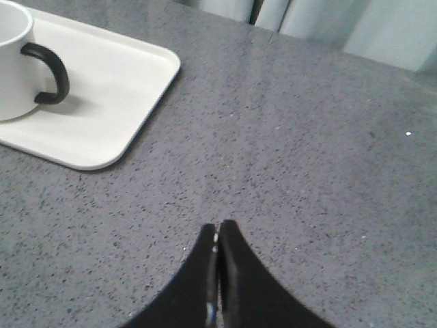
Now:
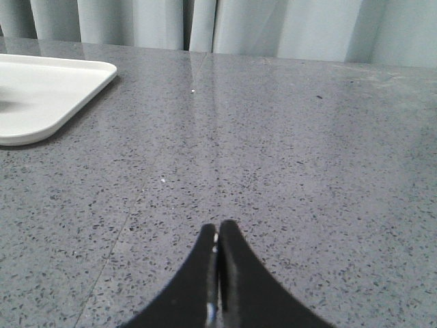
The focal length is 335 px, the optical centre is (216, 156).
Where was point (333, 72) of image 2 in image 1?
[399, 89]
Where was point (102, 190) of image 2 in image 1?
[155, 241]
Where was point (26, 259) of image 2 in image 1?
[97, 310]
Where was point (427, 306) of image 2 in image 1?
out of view
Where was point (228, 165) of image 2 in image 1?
[263, 227]
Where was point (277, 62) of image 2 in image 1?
[344, 62]
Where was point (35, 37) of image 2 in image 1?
out of view
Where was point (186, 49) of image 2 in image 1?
[253, 22]
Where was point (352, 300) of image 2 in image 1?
out of view
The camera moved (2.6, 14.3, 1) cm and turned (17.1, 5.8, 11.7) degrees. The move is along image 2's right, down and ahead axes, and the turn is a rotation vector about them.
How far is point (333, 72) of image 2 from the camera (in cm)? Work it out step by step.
In image 1: (399, 89)
Lens distortion: small
With the camera's turn undone = (399, 89) rotated by (-17.1, -5.8, -11.7) degrees = (347, 160)
Parallax in y = 160 - 72 = 88 px
Pixels from centre = 160 - 156 = 4 px
Depth = (focal length × move down - pixels from centre × move ahead) / parallax = (335 × 14.3 - 4 × 1) / 88 = (4790.5 - 4) / 88 = 4786.5 / 88 = 54.4 cm
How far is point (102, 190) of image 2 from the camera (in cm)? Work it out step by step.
In image 1: (155, 241)
Lens distortion: small
With the camera's turn undone = (155, 241) rotated by (-17.1, -5.8, -11.7) degrees = (141, 380)
Parallax in y = 380 - 190 = 190 px
Pixels from centre = 380 - 156 = 224 px
Depth = (focal length × move down - pixels from centre × move ahead) / parallax = (335 × 14.3 - 224 × 1) / 190 = (4790.5 - 224) / 190 = 4566.5 / 190 = 24.0 cm
